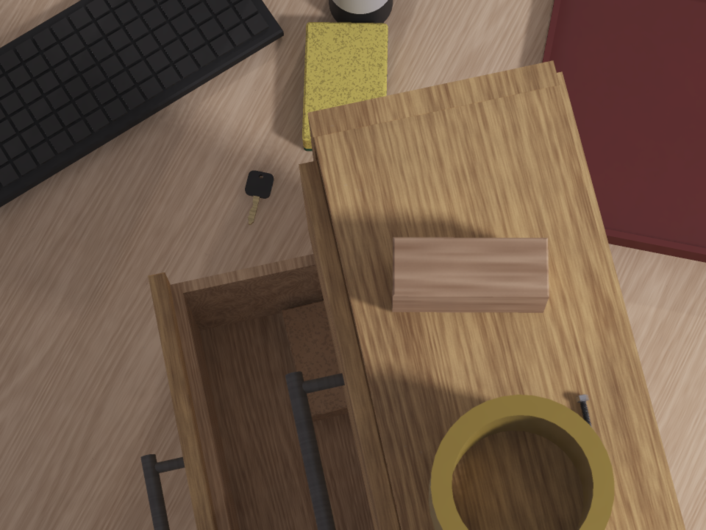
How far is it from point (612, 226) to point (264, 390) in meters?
0.394

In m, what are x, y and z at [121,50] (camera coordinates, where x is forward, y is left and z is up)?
(1.585, 0.213, 0.197)

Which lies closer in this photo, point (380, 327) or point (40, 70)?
point (380, 327)

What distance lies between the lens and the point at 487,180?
102.3 centimetres

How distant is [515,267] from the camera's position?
3.177 feet

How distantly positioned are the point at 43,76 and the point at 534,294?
74.7 cm

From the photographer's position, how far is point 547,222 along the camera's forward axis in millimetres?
1015

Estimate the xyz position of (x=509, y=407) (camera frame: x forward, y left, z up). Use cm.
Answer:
(93.7, -8.5, -7.7)

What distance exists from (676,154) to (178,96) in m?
0.456

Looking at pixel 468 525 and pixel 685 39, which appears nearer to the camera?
pixel 468 525

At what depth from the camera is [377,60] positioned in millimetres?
1558

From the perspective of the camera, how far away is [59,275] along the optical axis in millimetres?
1542

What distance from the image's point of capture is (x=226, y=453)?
1.311 meters

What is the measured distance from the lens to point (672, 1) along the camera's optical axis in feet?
5.249

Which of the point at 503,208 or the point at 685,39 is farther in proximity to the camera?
the point at 685,39

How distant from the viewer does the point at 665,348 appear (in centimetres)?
151.5

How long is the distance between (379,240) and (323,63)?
0.572 meters

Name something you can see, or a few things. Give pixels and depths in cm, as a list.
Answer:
- bolt [584, 407]: 98.1 cm
- key [258, 189]: 155.7 cm
